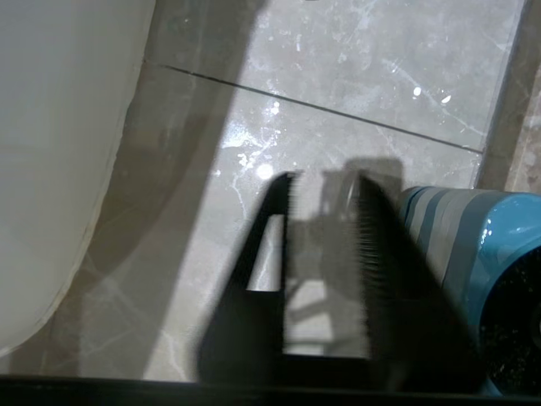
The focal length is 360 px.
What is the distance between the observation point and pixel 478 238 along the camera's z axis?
12.8 cm

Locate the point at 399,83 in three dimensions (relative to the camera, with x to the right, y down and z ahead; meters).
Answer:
(0.108, -0.099, 0.294)

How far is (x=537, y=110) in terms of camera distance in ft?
0.799

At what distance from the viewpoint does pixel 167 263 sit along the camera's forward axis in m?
0.317

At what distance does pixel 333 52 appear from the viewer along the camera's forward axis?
29.2 centimetres

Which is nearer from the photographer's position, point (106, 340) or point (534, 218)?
point (534, 218)

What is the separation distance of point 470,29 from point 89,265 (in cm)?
38.2

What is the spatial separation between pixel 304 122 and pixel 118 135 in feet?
0.522

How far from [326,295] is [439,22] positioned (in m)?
0.247

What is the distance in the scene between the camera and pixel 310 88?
0.296m

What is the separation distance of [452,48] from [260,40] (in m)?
0.159

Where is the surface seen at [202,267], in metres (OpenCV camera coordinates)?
(-0.058, 0.055, 0.315)

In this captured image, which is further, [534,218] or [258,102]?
[258,102]

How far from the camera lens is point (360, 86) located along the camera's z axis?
0.965ft

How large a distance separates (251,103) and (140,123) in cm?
9.6

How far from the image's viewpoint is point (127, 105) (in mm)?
313

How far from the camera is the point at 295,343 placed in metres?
0.321

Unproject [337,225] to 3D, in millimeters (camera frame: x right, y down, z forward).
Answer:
(57, 19, 304)

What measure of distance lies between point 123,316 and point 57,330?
0.063 m

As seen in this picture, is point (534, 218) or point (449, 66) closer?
point (534, 218)

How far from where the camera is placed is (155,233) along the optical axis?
0.316 m
